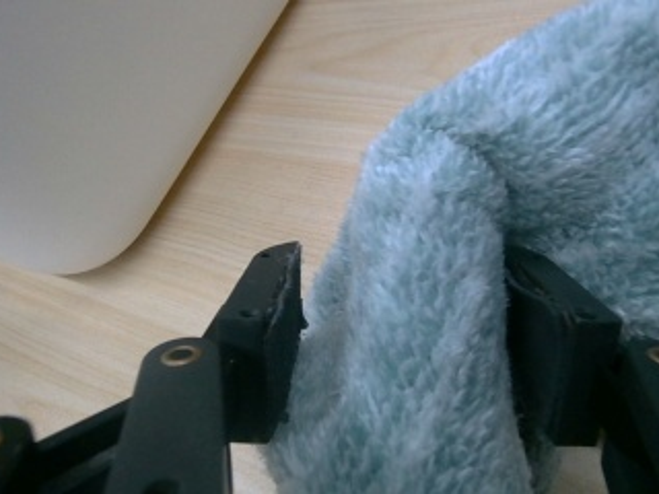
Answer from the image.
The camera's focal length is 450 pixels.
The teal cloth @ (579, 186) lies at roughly 3 inches from the camera.
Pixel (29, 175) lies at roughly 6 inches from the camera.
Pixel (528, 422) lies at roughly 3 inches from the camera.
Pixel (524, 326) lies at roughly 3 inches from the camera.
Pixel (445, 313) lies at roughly 3 inches from the camera.
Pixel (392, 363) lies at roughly 3 inches from the camera.
